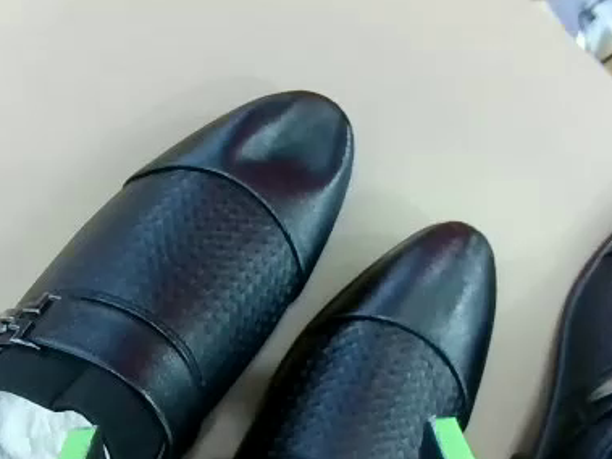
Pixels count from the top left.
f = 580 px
Of the point at (212,209) and the point at (58,0), the one sitting further away is the point at (58,0).
Measured in 3D, the distance from the point at (212,209) to the point at (58,175) is 9 cm.
From where the picture was taken, the point at (230,105) is about 28 cm away.
